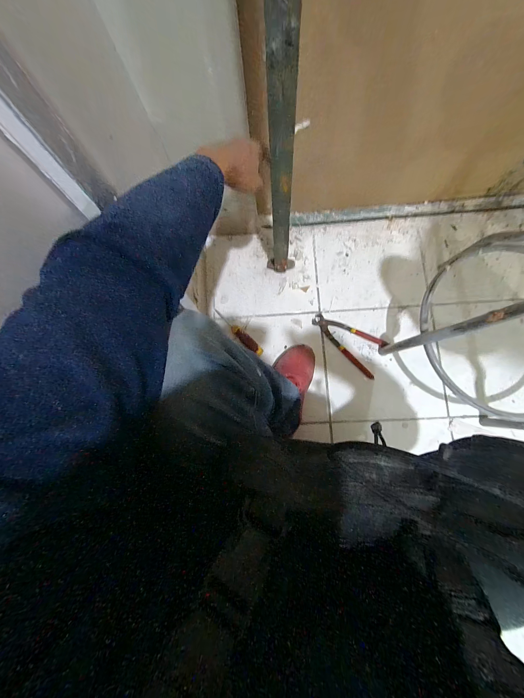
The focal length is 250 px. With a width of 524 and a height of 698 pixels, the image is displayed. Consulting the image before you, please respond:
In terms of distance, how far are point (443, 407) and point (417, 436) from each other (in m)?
0.10

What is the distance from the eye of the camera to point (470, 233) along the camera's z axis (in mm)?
703

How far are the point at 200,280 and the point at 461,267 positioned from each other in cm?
72.0

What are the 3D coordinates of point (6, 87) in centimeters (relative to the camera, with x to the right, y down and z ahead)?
(-16.8, -17.2, 16.2)

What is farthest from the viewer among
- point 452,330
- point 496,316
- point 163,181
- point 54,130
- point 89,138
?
point 452,330

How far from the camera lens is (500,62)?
415mm

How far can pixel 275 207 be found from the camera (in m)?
0.47

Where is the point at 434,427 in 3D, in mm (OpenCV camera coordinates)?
(441, 201, 630)

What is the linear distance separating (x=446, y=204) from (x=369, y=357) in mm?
508

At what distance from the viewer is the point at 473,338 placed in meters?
0.66

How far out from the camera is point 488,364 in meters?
0.66

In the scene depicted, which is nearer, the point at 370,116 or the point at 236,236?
the point at 370,116

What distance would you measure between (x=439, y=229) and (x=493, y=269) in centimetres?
18.4

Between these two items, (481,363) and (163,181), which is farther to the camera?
(481,363)

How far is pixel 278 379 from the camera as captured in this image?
44.7 cm

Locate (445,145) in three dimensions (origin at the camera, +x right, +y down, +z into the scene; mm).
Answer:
(419, -465, 565)

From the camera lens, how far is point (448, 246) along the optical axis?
70.4cm

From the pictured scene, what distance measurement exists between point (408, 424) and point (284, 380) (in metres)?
0.41

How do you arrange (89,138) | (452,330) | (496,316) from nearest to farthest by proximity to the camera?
(89,138)
(496,316)
(452,330)

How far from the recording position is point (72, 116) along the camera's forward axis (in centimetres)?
25.2

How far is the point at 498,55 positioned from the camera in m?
0.41

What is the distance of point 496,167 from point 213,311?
2.640 ft

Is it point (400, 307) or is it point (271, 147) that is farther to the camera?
point (400, 307)
